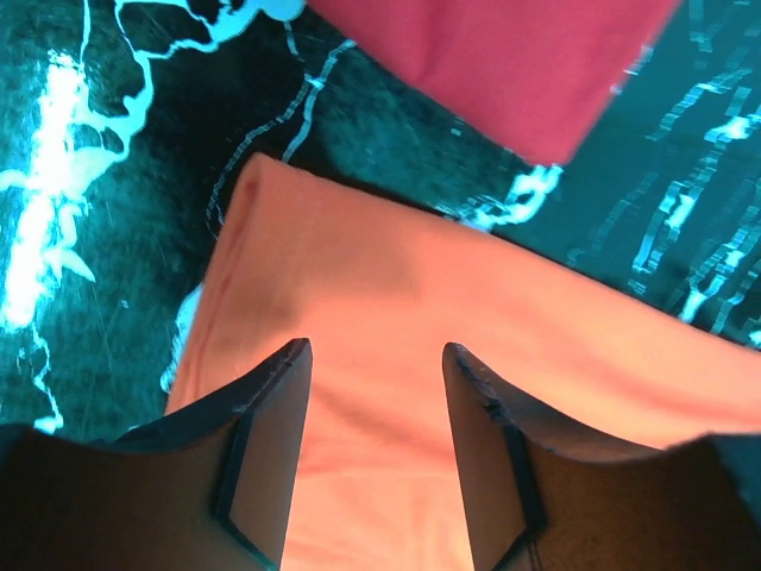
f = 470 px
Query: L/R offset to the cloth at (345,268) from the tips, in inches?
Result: 0.4 in to the left
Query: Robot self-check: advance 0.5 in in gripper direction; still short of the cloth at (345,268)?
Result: yep
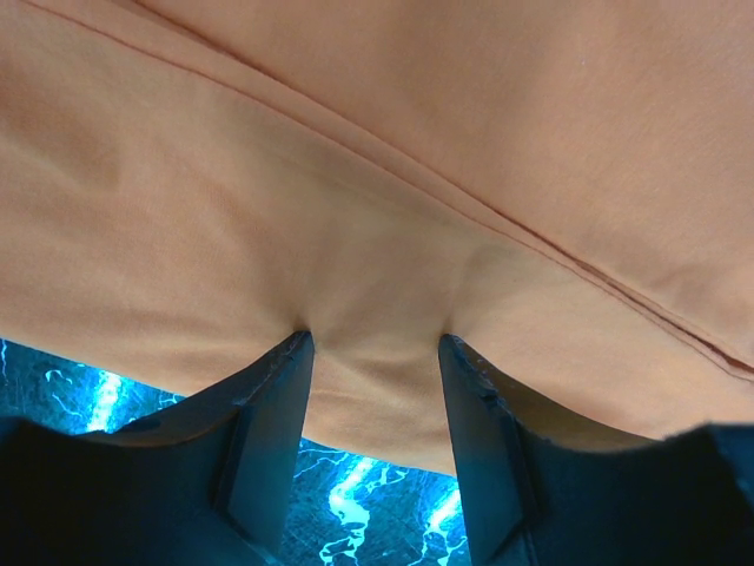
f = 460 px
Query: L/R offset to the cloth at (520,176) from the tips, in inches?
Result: 1.6 in to the right
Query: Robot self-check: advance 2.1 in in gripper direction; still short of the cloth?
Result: nope
